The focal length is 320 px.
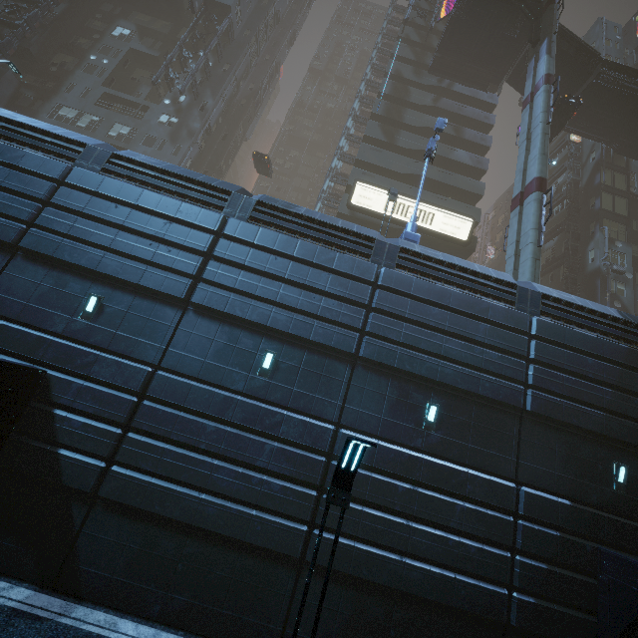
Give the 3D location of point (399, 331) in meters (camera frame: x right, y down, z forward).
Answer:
(2.81, 0.44, 11.16)

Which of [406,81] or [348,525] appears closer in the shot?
[348,525]

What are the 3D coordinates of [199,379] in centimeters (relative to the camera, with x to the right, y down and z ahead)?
(-386, 195, 1033)

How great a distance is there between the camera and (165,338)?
409 inches

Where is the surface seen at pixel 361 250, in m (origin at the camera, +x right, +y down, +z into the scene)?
(1.66, -2.68, 12.52)

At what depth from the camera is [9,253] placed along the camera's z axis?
10.7 meters

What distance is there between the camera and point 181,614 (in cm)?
827

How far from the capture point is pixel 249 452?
9.44m

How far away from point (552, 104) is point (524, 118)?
2.43 meters

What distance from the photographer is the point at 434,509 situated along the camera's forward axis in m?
9.51

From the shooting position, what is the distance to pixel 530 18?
80.1 ft

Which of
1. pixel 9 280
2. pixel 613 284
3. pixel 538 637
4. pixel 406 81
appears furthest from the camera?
pixel 406 81

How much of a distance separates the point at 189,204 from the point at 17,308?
642 cm

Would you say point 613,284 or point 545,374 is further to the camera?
point 613,284

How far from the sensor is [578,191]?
103ft

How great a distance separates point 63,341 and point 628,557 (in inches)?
690

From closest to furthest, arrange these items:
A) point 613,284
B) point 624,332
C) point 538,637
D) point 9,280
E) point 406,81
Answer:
point 538,637 < point 9,280 < point 624,332 < point 613,284 < point 406,81

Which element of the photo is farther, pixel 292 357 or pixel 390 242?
pixel 390 242

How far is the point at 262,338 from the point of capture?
1076 centimetres

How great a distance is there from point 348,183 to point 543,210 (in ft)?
50.0

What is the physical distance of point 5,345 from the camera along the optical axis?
31.5ft

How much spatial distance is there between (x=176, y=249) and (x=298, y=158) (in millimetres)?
58884

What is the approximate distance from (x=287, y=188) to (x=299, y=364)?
5570 centimetres
